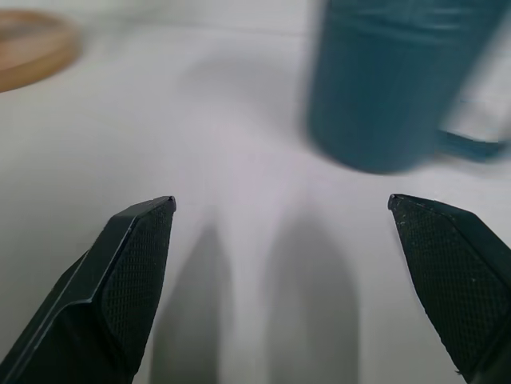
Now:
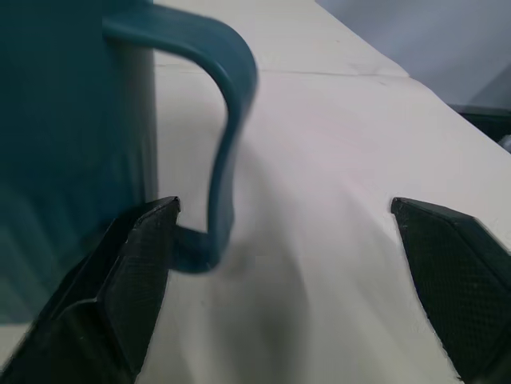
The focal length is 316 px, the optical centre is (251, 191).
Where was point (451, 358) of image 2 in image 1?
on the gripper
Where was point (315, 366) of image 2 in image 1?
out of view
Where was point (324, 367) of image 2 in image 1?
out of view
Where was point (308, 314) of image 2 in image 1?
out of view
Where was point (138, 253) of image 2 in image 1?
on the gripper
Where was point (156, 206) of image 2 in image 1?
on the gripper
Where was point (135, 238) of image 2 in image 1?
on the gripper
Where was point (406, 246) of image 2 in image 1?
on the gripper
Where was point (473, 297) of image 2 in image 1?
on the gripper
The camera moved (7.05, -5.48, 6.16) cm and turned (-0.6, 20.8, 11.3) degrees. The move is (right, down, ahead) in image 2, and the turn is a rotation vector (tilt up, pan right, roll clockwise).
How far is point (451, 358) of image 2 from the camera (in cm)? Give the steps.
Match in image 1: it moves with the camera, so can't triangulate
Depth ≈ 7.0 cm
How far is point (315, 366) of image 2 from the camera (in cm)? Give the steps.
Match in image 1: out of view, so can't triangulate
Depth ≈ 11.0 cm
